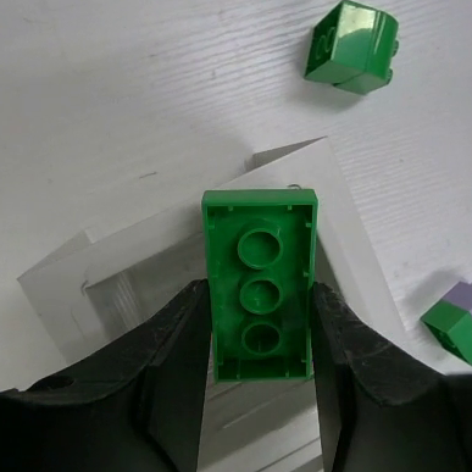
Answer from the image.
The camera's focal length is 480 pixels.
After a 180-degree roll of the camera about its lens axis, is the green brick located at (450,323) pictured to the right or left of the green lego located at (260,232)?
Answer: left
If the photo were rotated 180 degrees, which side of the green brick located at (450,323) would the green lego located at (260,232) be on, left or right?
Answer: right
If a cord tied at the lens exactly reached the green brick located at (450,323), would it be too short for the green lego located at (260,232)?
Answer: no
